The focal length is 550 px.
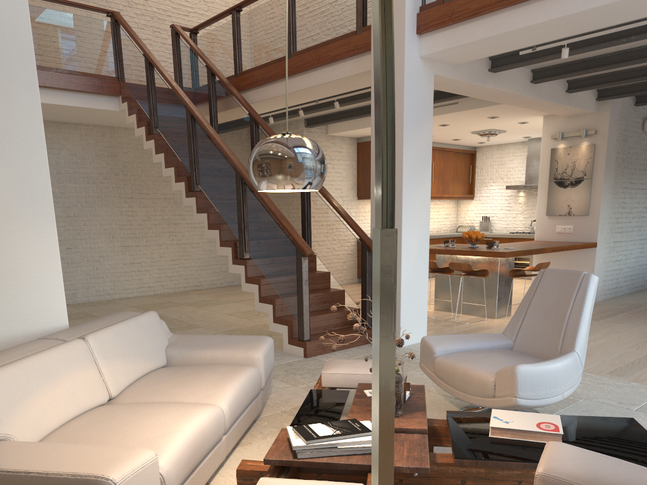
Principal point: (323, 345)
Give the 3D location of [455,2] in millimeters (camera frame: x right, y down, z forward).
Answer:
(1171, -3050, 4897)

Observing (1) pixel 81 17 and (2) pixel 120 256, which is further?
(2) pixel 120 256

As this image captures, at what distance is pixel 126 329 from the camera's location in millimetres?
3472

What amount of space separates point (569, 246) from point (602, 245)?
3.50 ft

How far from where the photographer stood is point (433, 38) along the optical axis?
5183 millimetres

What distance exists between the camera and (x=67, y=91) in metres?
7.36

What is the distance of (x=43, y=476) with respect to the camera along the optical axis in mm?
1949

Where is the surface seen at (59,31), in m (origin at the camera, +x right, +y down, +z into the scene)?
(-3.43, -4.08, 7.15)

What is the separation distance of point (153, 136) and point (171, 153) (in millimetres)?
401

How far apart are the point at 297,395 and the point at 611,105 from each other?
6622mm

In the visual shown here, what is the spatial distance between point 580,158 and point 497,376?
249 inches

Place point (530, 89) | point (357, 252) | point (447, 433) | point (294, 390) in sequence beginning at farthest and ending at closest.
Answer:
point (530, 89) → point (357, 252) → point (294, 390) → point (447, 433)

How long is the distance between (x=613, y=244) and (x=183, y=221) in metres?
7.35

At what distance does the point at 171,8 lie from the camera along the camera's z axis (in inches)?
372

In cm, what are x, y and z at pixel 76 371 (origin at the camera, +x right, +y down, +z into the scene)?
(-130, 14, 290)

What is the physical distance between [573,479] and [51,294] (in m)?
3.15

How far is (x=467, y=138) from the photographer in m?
11.0

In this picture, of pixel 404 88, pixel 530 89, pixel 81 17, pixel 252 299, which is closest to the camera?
pixel 404 88

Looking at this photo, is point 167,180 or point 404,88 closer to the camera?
point 404,88

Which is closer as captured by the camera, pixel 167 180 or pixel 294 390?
pixel 294 390

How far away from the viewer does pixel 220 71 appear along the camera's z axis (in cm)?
794

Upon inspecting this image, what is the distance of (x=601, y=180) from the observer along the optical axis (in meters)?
8.00

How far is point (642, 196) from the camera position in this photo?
9015 millimetres
